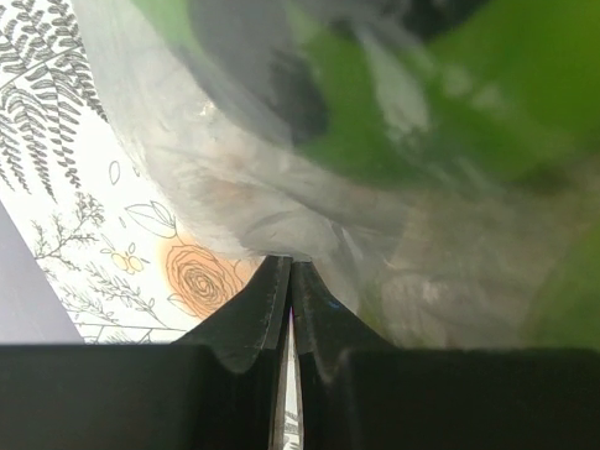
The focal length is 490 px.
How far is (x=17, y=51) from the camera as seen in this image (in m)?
0.178

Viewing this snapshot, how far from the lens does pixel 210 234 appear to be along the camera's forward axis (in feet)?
0.592

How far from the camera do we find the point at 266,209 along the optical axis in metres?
0.168

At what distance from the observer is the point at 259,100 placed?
14.8cm

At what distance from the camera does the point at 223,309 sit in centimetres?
9.8

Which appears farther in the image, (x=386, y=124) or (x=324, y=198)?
(x=324, y=198)

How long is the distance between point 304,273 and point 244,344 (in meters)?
0.043

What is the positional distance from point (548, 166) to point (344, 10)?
0.210 feet

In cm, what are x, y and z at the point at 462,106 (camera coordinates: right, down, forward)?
(4.1, -3.0, 12.1)

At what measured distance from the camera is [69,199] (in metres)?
0.213

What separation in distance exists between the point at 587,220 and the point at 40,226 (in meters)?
0.232

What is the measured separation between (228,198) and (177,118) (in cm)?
3.3

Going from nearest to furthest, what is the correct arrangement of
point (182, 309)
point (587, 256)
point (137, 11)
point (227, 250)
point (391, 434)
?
point (391, 434) < point (587, 256) < point (137, 11) < point (227, 250) < point (182, 309)

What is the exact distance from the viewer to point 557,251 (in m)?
0.132

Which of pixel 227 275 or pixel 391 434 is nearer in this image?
pixel 391 434

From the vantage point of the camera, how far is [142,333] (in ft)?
0.802

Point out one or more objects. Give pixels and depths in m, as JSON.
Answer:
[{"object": "zip-top bag", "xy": [255, 152], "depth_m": 0.159}]

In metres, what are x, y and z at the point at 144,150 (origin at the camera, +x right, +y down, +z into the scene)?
(-0.057, -0.027, 0.175)
